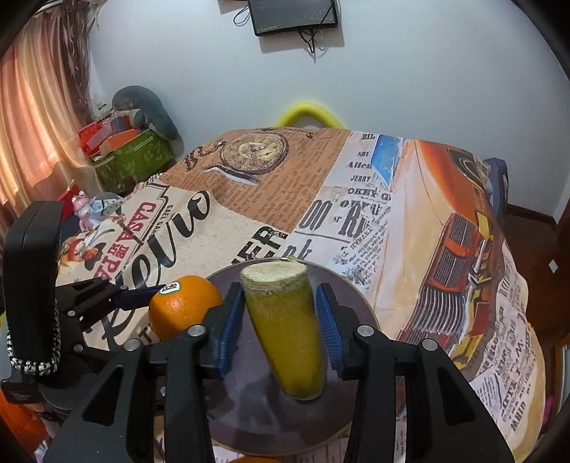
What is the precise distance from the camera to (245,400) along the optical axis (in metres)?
0.144

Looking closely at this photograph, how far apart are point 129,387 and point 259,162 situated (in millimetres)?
384

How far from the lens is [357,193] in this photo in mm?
294

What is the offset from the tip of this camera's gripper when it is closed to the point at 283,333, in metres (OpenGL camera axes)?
(0.002, -0.014, 0.023)

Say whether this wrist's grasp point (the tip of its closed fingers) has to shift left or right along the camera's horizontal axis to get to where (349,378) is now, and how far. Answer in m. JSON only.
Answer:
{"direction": "right", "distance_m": 0.024}

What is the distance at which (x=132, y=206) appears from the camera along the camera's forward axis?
1.137 feet

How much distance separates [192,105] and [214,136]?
0.260 metres

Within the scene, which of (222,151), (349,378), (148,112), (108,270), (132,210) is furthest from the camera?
(148,112)

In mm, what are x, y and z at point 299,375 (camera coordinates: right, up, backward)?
(12, -82, -111)

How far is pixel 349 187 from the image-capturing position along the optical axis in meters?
0.311

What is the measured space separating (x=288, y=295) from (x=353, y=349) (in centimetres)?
4.4

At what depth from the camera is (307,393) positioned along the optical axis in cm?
11.8

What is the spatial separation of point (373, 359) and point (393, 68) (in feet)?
3.787

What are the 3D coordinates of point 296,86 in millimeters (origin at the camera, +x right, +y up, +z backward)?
(93, 752, -924)

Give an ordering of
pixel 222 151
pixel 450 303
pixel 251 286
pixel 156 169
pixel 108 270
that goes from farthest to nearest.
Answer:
pixel 156 169 → pixel 222 151 → pixel 108 270 → pixel 450 303 → pixel 251 286

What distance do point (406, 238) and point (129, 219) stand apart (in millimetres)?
431

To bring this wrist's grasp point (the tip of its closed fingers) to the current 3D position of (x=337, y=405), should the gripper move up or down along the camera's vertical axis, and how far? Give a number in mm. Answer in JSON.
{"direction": "down", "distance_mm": 91}

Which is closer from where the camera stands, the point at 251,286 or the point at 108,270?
the point at 251,286

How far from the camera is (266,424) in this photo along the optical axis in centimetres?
12.4

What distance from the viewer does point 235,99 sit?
1055 millimetres

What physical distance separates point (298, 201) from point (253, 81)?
1.006 metres

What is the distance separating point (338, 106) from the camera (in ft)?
3.083

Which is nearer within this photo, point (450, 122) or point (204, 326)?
point (204, 326)

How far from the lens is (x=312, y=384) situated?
11.6cm

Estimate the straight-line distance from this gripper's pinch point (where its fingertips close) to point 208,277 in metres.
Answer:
0.122

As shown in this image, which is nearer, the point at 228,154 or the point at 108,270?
the point at 108,270

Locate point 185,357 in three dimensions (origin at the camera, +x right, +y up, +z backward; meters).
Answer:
(-0.032, -0.042, -0.062)
